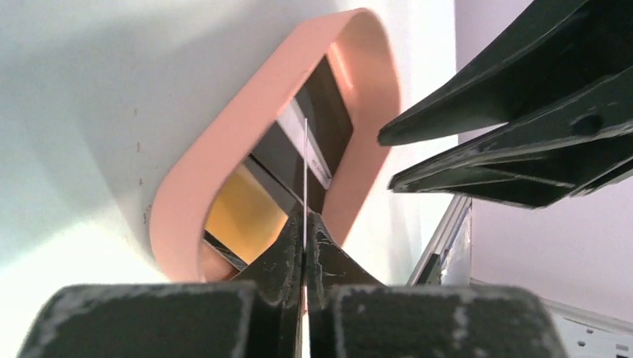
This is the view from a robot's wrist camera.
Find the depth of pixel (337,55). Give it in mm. 246 millimetres, roughly.
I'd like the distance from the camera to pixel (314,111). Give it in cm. It's 22.2 centimetres away.
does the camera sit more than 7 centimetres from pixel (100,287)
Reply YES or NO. NO
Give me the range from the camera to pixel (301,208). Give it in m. The depth is 0.213 metres.
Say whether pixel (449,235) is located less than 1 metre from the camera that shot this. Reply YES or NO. YES
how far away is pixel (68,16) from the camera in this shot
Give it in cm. Maybe 12.0 centimetres.
